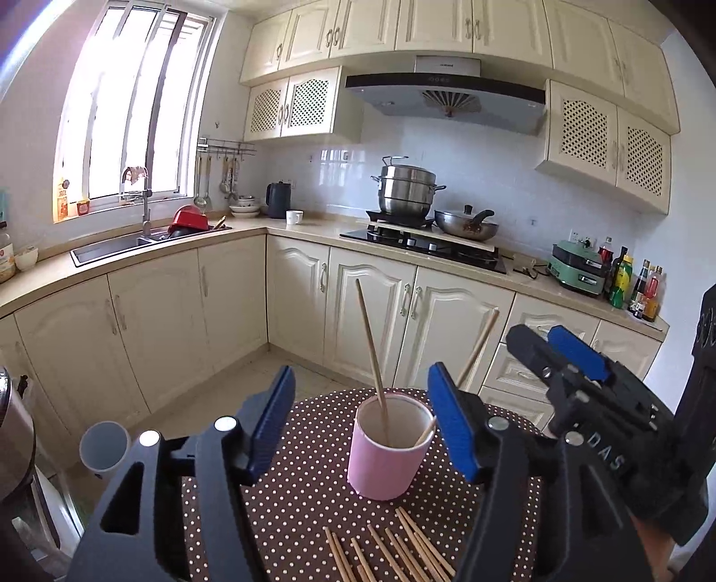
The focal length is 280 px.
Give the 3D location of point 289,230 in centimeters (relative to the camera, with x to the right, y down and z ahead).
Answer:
(-35.2, -34.5, 131.9)

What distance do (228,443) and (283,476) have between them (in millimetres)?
293

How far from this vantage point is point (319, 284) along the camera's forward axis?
4.380 ft

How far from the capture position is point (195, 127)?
1222 mm

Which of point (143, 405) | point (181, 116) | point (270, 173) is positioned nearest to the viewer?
point (143, 405)

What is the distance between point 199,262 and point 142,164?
2.580 feet

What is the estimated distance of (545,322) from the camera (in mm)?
928

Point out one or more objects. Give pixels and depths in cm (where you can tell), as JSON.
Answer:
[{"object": "pink cup", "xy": [386, 452], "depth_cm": 23.5}, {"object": "polka-dot tablecloth", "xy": [286, 505], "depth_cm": 25.0}, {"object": "loose chopsticks", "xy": [400, 550]}]

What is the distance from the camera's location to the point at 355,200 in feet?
5.462

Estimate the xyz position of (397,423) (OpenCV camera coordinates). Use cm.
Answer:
(4.3, 14.2, 29.4)

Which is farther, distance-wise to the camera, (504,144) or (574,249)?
(504,144)

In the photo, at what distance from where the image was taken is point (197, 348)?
1.189 m

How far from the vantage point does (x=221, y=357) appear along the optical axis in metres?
1.355

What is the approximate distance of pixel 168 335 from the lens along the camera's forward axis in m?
1.016

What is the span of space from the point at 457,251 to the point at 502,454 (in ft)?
3.960

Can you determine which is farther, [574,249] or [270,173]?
[270,173]

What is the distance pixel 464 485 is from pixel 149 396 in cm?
130.7

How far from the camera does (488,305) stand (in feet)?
3.293
